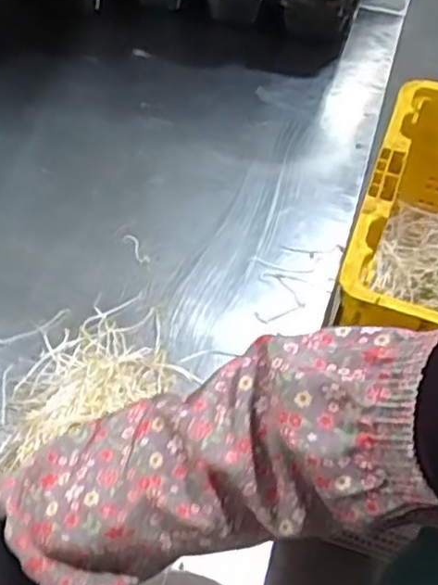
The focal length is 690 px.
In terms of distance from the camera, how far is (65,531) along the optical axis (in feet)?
1.241

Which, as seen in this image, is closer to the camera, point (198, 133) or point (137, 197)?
point (137, 197)

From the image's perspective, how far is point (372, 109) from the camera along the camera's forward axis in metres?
1.080

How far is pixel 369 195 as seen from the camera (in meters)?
0.852

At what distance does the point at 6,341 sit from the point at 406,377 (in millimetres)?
538

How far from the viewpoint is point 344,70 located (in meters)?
1.110

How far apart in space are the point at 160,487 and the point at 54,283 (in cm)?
48.1

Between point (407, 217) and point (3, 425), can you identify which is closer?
point (3, 425)

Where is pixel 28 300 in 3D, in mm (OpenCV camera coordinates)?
(-227, 11, 799)

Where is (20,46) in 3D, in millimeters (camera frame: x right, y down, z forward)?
(-325, -393, 1145)

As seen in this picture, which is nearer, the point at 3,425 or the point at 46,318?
the point at 3,425

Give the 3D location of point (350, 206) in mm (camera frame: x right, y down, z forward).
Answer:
(169, -108, 948)

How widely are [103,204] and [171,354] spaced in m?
0.257

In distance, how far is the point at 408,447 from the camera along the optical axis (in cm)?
32.6

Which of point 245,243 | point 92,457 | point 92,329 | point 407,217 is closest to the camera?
point 92,457

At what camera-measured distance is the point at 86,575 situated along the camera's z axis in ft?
1.289

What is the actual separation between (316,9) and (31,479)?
0.941m

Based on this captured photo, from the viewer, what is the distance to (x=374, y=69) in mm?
1128

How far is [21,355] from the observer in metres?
0.751

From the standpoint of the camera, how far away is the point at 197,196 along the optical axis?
932 millimetres

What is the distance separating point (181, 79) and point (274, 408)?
82.0cm

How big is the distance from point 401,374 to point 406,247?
753mm

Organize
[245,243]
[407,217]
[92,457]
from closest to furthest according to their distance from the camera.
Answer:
[92,457]
[245,243]
[407,217]
